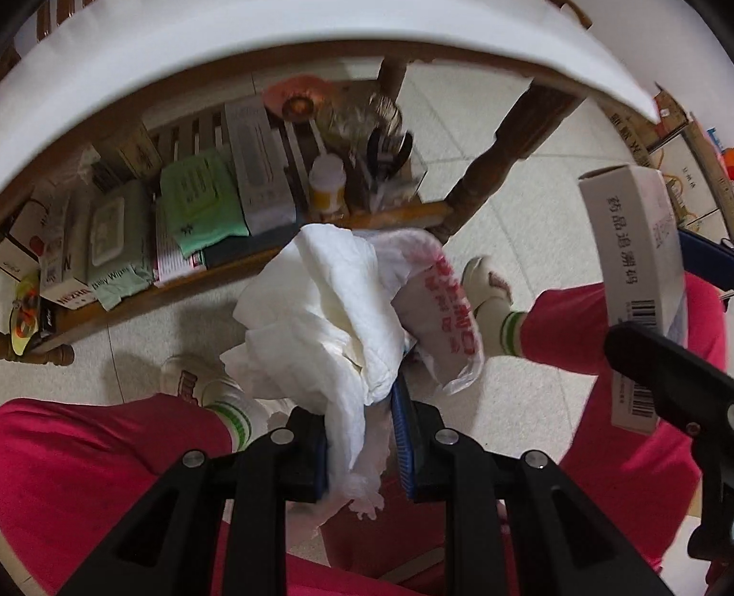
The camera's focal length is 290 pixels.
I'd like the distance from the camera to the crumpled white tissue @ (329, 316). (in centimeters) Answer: I'd estimate 9 cm.
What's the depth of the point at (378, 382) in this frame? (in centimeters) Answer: I'd say 10 cm.
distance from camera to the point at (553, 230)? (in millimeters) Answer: It's roughly 710 mm from the lens.
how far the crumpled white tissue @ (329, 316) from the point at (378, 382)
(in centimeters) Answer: approx 3 cm
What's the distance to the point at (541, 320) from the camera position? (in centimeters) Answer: Somewhere near 38 cm.
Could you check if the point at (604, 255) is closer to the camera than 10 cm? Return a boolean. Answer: True
